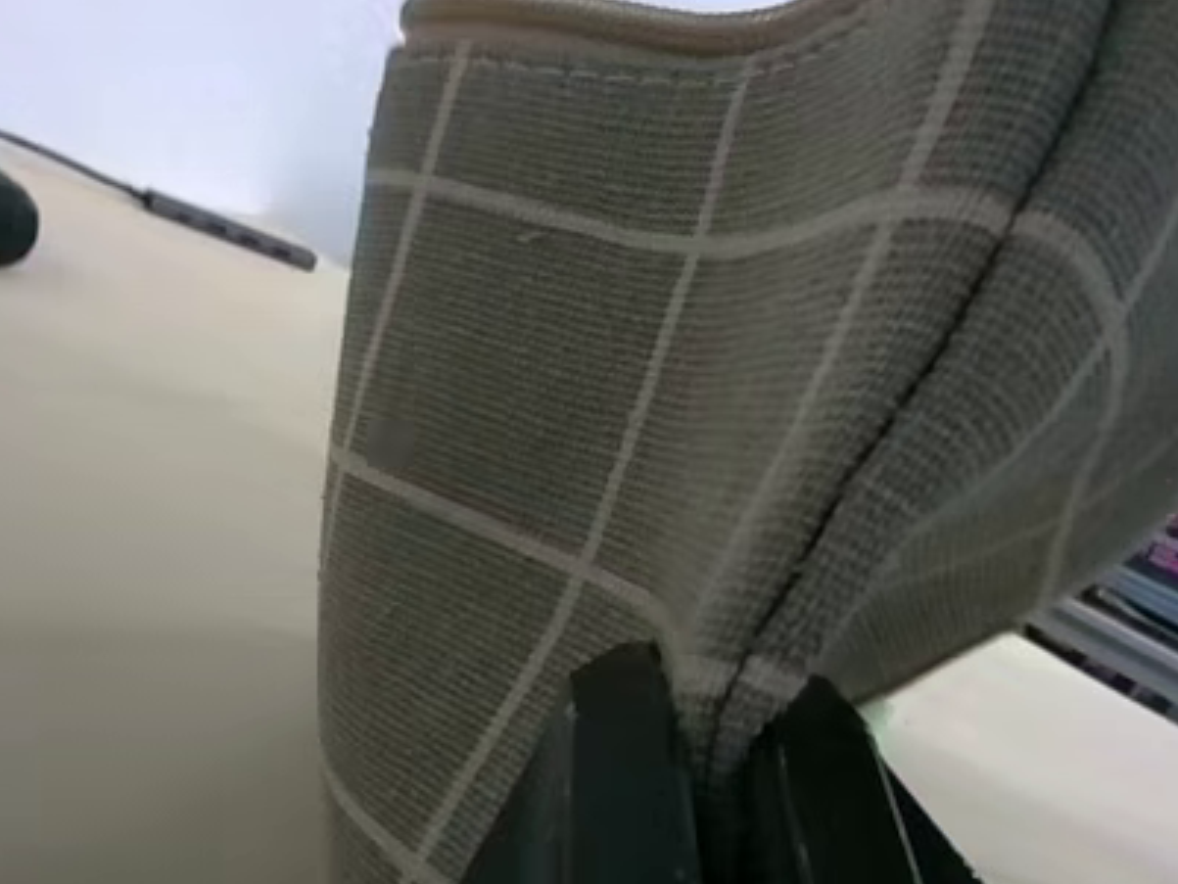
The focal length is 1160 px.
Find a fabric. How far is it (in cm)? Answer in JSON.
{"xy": [885, 433], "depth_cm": 7.8}
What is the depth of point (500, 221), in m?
0.129
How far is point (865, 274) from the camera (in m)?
0.082
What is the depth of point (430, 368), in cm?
13.8
